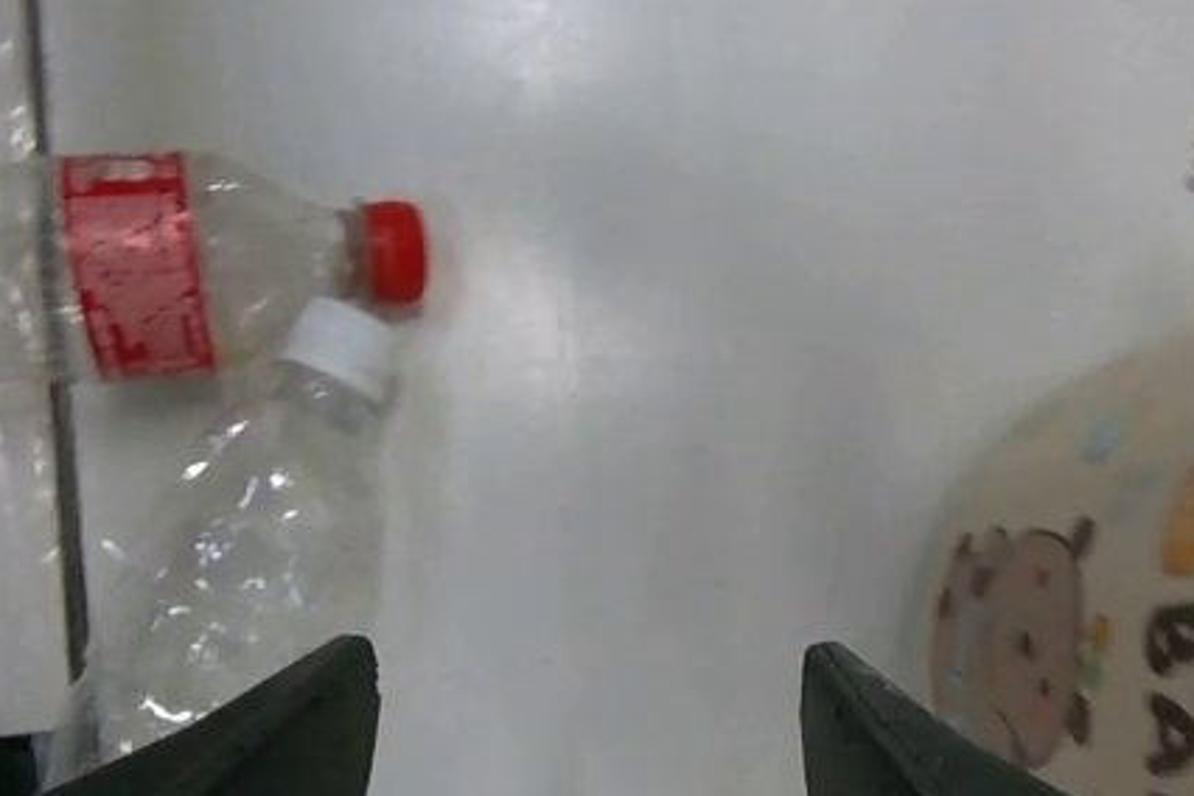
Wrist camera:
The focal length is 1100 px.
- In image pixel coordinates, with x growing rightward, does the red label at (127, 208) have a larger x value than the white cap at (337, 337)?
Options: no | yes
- no
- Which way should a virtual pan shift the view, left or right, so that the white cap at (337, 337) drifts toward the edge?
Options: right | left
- right
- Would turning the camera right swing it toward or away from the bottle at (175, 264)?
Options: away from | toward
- away from
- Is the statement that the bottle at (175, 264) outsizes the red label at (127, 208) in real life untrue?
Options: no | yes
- no
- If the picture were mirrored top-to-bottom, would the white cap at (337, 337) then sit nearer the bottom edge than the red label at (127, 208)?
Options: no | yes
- no
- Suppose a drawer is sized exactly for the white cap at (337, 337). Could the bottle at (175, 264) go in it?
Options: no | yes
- no
